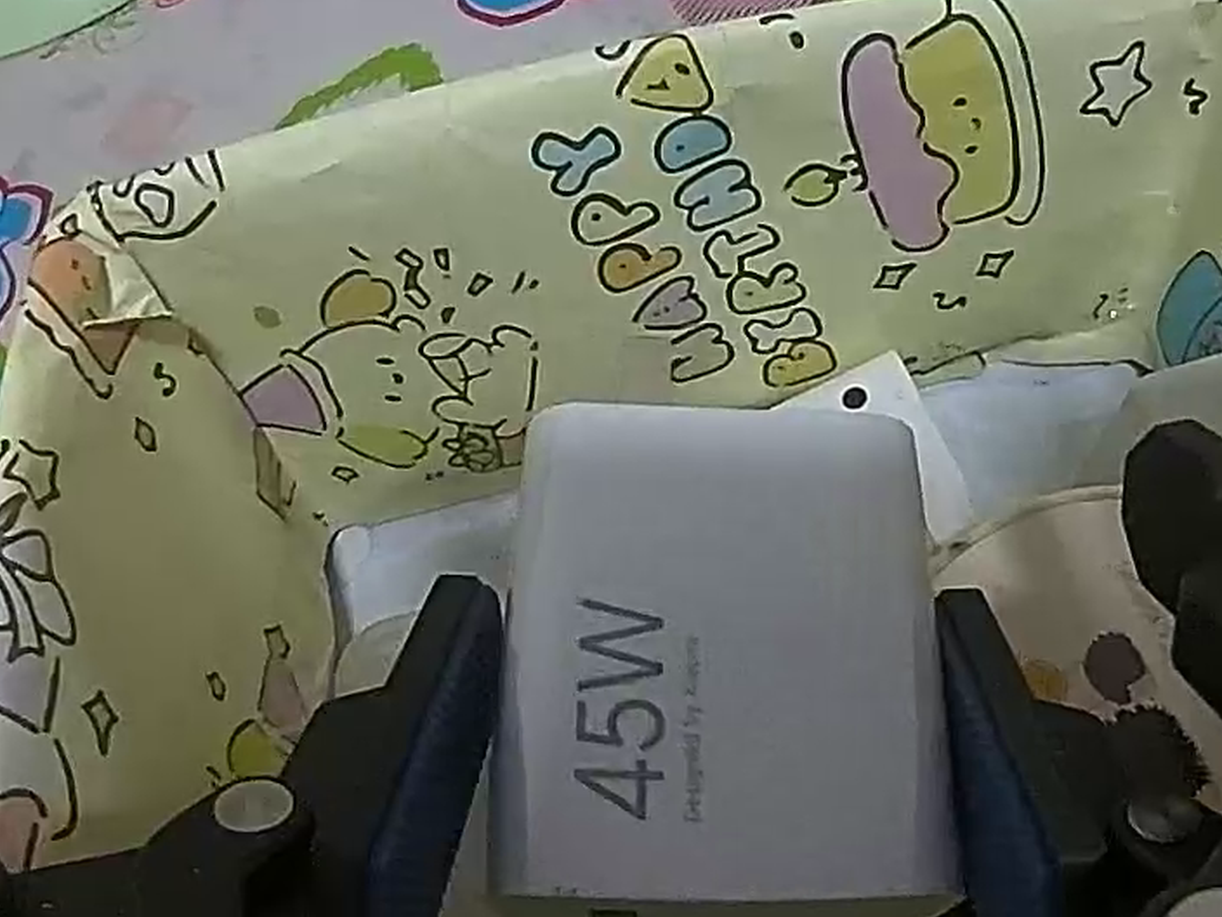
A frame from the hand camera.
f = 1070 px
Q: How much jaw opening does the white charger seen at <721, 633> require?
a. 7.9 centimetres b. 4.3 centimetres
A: b.
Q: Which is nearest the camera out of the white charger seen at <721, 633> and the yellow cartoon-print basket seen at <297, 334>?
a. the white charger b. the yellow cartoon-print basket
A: a.
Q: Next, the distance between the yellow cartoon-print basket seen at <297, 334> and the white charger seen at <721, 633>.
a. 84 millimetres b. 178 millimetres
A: a.
